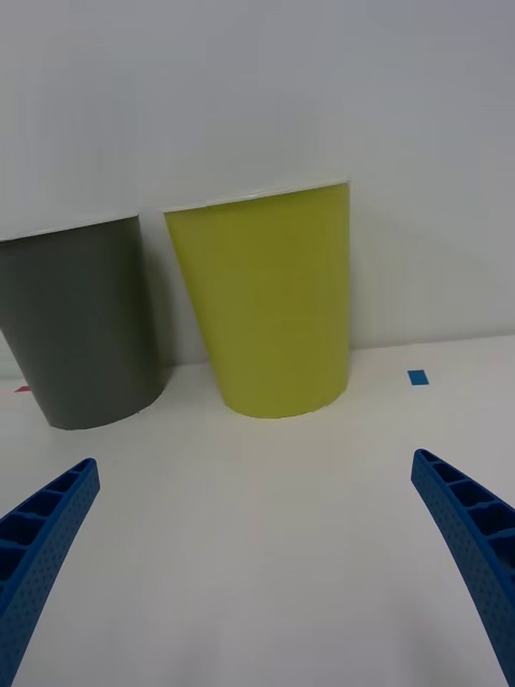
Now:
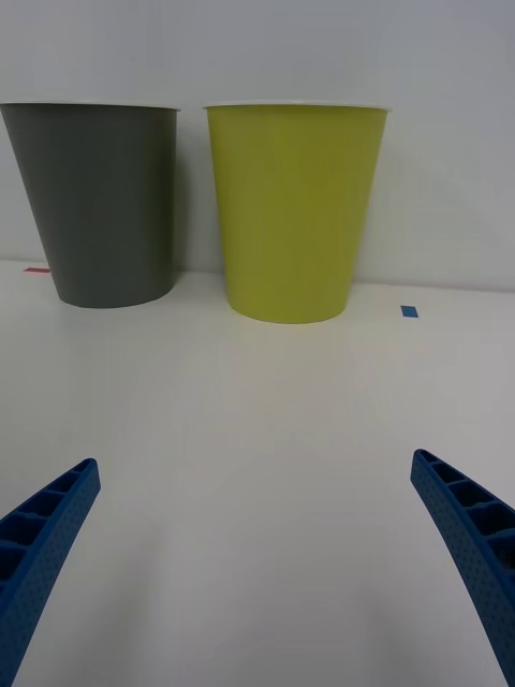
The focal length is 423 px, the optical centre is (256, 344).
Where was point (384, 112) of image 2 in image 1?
[345, 185]
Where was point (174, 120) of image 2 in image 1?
[137, 226]
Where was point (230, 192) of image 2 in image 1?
[200, 292]
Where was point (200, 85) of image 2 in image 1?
[161, 185]
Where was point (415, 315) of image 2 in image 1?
[424, 380]
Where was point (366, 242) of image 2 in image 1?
[358, 306]
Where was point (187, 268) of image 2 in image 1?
[179, 361]
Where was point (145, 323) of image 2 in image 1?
[134, 440]
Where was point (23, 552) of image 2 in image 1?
on the gripper
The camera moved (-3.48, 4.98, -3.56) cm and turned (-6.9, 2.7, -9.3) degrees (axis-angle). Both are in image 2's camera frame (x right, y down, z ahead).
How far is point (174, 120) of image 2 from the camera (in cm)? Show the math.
Match in image 1: (137, 226)
Lens distortion: small
Corrected for the turn = (137, 226) rotated by (6.9, -2.7, 9.3) degrees = (136, 146)
Shift in x = 136 - 174 = -38 px
Pixels from centre = 136 - 256 = -120 px
Depth = (focal length * move right - pixels from centre * move ahead) / shift = (423 * (-3.48) - (-120) * (-3.56)) / (-38) = (-1472.04 - 427.2) / (-38) = -1899.24 / (-38) = 50.0 cm
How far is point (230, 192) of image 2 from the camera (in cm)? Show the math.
Match in image 1: (200, 292)
Lens distortion: small
Corrected for the turn = (200, 292) rotated by (6.9, -2.7, 9.3) degrees = (192, 229)
Shift in x = 192 - 230 = -38 px
Pixels from centre = 192 - 256 = -64 px
Depth = (focal length * move right - pixels from centre * move ahead) / shift = (423 * (-3.48) - (-64) * (-3.56)) / (-38) = (-1472.04 - 227.84) / (-38) = -1699.88 / (-38) = 44.7 cm
